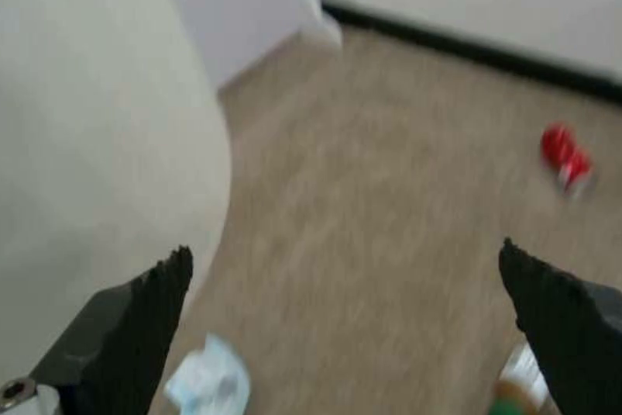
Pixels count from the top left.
Along its longest axis, the red can at pixel (x=565, y=157) measures 0.12 metres.
Straight-line distance, the small green-capped bottle at pixel (x=518, y=398) to the blue-white tissue at pixel (x=209, y=395): 0.39 metres.
Comparing the red can at pixel (x=565, y=157) and the blue-white tissue at pixel (x=209, y=395), the smaller distance from the camera belongs to the blue-white tissue.
